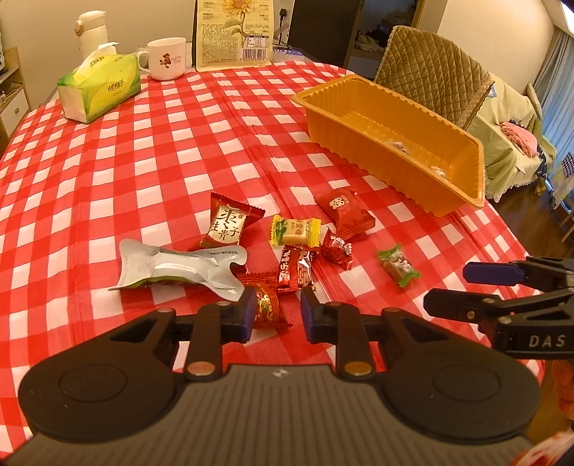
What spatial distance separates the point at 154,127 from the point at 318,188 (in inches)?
9.97

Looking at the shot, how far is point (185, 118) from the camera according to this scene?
0.367 m

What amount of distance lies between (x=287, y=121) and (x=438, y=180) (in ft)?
0.794

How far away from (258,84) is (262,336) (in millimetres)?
473

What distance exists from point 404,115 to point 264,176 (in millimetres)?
296

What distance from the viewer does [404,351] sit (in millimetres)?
64

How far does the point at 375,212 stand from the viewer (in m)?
0.292

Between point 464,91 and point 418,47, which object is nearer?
point 464,91

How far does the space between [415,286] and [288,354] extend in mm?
142

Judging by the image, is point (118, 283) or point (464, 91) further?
point (464, 91)

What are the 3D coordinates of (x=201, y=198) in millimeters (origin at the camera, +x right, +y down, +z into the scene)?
(-82, -29, 269)

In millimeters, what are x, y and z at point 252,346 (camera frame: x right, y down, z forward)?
(-21, 89, 185)

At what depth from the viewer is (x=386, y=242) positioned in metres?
0.267

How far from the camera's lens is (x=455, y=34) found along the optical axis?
1296mm

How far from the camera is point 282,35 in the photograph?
88.3 cm

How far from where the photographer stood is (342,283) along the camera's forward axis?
22.6 centimetres

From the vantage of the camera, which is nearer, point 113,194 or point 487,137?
point 113,194

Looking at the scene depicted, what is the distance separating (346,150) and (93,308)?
1.097 feet

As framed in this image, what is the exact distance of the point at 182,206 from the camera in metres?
0.259

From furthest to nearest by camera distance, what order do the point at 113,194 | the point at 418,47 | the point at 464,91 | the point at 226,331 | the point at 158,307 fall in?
the point at 418,47 → the point at 464,91 → the point at 113,194 → the point at 158,307 → the point at 226,331

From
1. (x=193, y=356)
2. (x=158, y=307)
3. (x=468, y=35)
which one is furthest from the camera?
(x=468, y=35)

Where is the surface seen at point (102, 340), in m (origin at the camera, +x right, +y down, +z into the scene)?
(-0.054, 0.034, 0.062)

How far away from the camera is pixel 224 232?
0.213 meters
